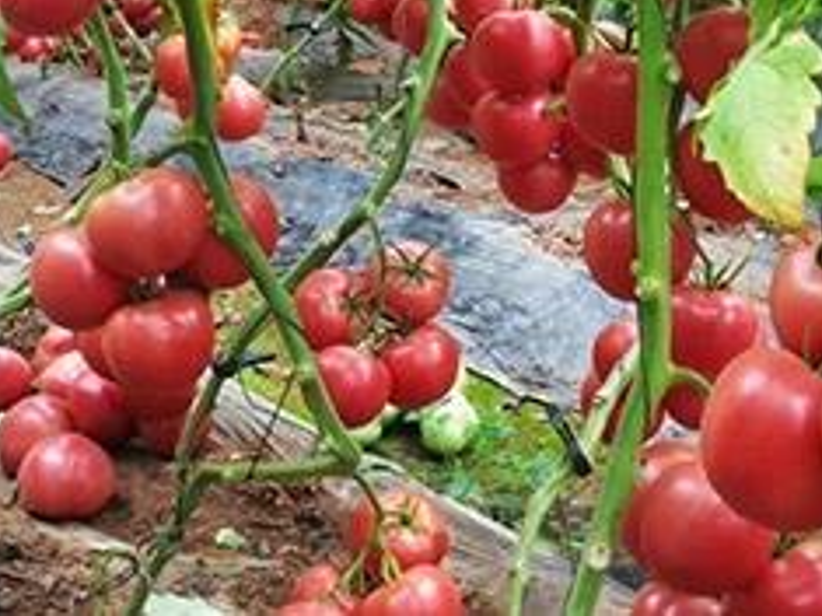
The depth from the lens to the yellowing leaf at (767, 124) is 83.7 centimetres.
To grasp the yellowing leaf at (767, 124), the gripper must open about 4.5 centimetres.
